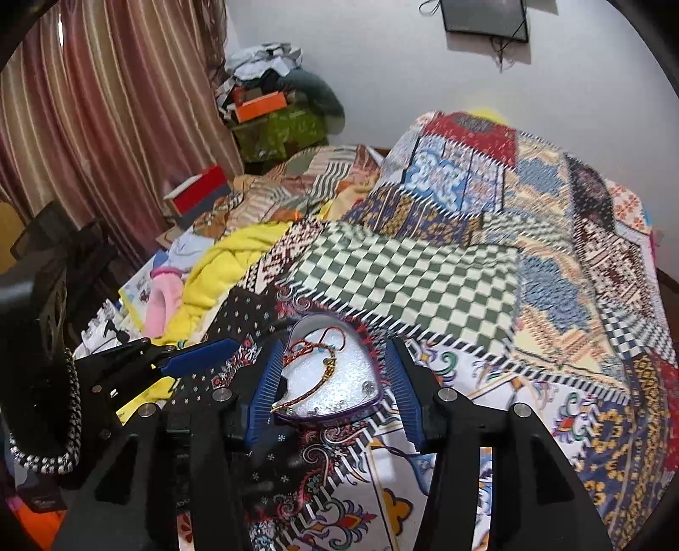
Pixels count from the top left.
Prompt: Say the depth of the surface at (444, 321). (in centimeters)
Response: 21.4 centimeters.

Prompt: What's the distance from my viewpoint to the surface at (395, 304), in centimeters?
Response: 24.6 centimeters.

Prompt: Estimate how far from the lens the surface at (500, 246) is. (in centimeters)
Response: 30.2 centimeters.

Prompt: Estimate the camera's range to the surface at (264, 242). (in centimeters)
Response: 44.9 centimeters.

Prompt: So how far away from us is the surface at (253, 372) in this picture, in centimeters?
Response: 9.0 centimeters.

